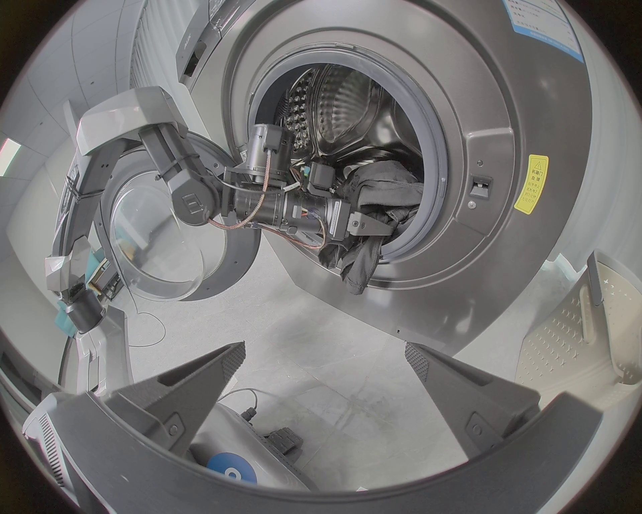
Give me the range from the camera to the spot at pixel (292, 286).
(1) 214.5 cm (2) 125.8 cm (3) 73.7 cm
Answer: (3) 73.7 cm
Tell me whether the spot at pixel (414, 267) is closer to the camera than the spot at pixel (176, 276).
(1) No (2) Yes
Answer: (2) Yes
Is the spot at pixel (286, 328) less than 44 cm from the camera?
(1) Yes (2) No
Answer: (2) No
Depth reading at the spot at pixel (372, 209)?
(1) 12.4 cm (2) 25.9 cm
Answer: (2) 25.9 cm
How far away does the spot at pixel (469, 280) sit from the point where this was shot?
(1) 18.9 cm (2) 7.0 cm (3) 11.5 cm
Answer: (1) 18.9 cm
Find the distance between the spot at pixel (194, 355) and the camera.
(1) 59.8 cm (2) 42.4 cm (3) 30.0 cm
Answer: (1) 59.8 cm
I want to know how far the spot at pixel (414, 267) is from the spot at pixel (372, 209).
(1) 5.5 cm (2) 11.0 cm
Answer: (2) 11.0 cm
